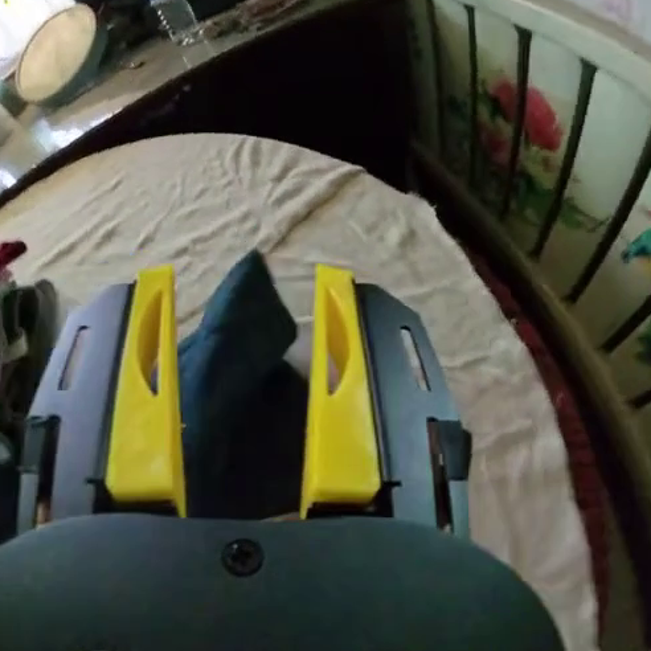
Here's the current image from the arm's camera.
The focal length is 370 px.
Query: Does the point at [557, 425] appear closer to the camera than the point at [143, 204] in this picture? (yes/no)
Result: yes
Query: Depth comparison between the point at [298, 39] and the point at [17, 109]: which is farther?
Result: the point at [17, 109]
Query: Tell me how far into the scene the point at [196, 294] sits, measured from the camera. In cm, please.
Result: 37.9 centimeters
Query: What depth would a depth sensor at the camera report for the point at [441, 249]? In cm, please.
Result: 34.6 centimeters
